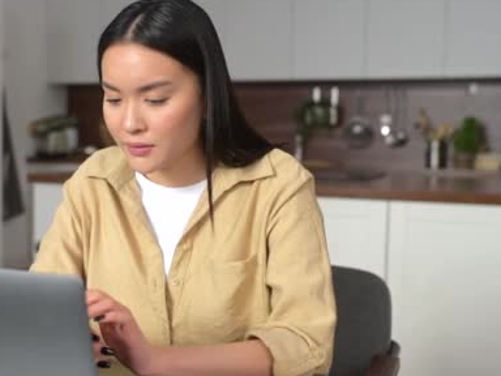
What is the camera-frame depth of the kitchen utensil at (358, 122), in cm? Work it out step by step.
Opposite edges: (355, 97), (370, 144)
True size across the view ≈ 29.5 cm
Size in the image = sqrt((370 - 355)^2 + (144 - 97)^2) = 49 px
Focal length ≈ 860 px
Distance = focal length * true size / size in the image = 860 * 29.5 / 49 = 517.8 cm
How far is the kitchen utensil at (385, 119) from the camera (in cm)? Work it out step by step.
Opposite edges: (387, 88), (387, 144)
True size across the view ≈ 33.0 cm
Size in the image = 144 - 88 = 56 px
Distance = focal length * true size / size in the image = 860 * 33.0 / 56 = 506.8 cm
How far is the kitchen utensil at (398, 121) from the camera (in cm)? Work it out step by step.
Opposite edges: (404, 90), (396, 148)
True size across the view ≈ 34.0 cm
Size in the image = sqrt((404 - 396)^2 + (148 - 90)^2) = 59 px
Distance = focal length * true size / size in the image = 860 * 34.0 / 59 = 495.6 cm
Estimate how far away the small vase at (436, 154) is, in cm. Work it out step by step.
Opposite edges: (436, 138), (436, 169)
True size across the view ≈ 17.4 cm
Size in the image = 169 - 138 = 31 px
Distance = focal length * true size / size in the image = 860 * 17.4 / 31 = 482.7 cm
